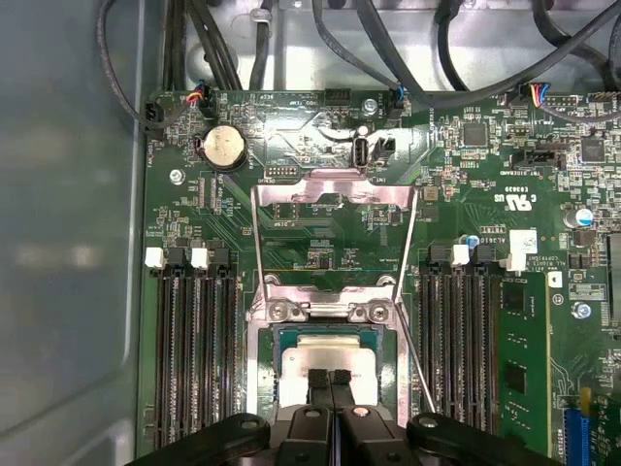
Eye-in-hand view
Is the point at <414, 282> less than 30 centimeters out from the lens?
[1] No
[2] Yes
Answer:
[2] Yes
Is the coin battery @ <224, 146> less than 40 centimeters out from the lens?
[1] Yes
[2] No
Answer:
[1] Yes
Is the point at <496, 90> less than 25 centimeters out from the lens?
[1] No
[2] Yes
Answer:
[2] Yes
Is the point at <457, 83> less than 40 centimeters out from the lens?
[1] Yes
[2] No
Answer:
[1] Yes
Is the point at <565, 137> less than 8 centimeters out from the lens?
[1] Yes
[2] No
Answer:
[2] No
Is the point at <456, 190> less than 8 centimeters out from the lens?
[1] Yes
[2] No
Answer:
[2] No
